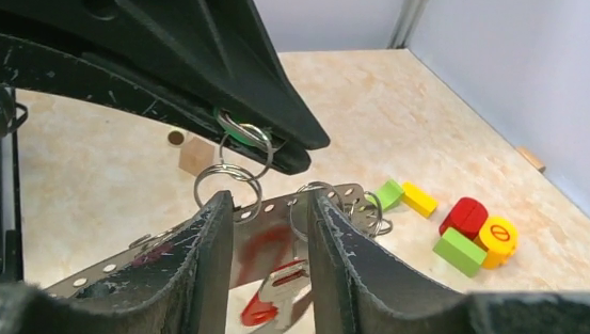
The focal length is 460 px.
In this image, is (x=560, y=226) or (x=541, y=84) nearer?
(x=560, y=226)

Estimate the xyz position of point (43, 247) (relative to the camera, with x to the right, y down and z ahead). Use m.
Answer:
(-0.236, 0.075, 0.430)

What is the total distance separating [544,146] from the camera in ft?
2.437

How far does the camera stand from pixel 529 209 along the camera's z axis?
652 millimetres

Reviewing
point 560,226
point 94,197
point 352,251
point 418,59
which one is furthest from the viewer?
point 418,59

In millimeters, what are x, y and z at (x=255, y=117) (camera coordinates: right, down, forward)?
(-12, -16, 144)

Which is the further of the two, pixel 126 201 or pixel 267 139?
pixel 126 201

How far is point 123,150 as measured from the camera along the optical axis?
542mm

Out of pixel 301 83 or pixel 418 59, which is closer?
pixel 301 83

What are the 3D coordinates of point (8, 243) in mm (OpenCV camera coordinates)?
(-265, 71, 422)

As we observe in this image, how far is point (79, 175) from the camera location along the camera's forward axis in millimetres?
500

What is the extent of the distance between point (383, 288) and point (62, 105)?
0.593 m

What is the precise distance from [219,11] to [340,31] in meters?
0.774

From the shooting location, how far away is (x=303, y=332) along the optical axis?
433mm

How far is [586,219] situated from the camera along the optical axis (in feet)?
2.182

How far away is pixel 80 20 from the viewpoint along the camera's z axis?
0.123 meters

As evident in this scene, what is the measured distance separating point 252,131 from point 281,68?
3.2 cm

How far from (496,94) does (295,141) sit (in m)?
0.752

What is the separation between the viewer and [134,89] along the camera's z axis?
0.457 feet

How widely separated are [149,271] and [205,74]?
0.234ft

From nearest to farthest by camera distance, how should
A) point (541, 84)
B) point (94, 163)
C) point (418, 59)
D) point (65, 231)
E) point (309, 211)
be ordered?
1. point (309, 211)
2. point (65, 231)
3. point (94, 163)
4. point (541, 84)
5. point (418, 59)

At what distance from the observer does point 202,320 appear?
0.084 meters

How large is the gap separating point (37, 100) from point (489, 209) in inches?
23.79
